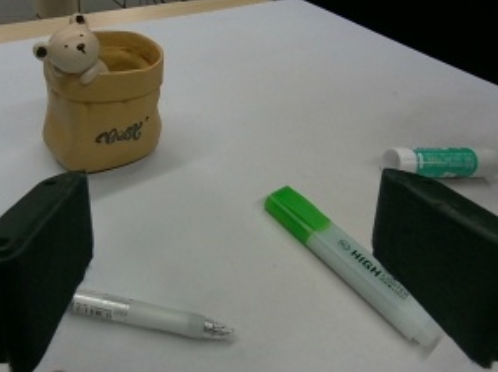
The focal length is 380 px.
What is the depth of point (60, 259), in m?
0.076
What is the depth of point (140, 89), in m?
0.242
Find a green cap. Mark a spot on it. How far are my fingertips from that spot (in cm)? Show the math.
Where the fingertips would meet: pixel (235, 188), depth ~ 11.4 cm
Green cap: pixel (289, 207), depth ~ 24.9 cm
Ahead = object depth - fingertip depth = 24.9 - 11.4 = 13.5 cm
Right of the fingertips ~ 4.7 cm
Down from the fingertips ~ 2.1 cm
Straight-line distance = sqrt(ahead**2 + right**2 + down**2) = sqrt(13.5**2 + 4.7**2 + 2.1**2) = 14.4 cm
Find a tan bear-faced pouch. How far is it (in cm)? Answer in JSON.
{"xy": [101, 117], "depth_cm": 23.9}
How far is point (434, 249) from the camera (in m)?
0.077
